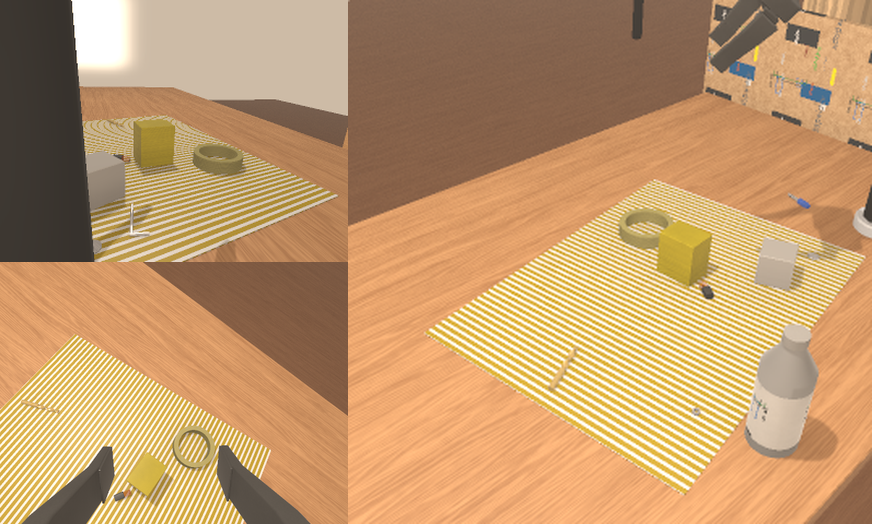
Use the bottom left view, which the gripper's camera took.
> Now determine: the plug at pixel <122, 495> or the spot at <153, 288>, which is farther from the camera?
spot at <153, 288>
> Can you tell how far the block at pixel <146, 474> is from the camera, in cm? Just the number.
41.1
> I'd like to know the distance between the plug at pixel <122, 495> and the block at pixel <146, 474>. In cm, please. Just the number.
9.0
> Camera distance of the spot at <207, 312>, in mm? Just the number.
716
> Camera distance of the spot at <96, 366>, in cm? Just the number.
57.6
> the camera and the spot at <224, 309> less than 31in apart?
No.
